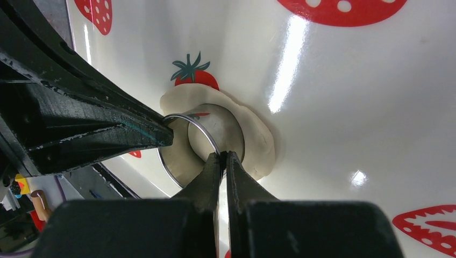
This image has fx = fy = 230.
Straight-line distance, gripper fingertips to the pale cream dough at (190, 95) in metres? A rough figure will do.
0.06 m.
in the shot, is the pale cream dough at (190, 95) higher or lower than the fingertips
Higher.
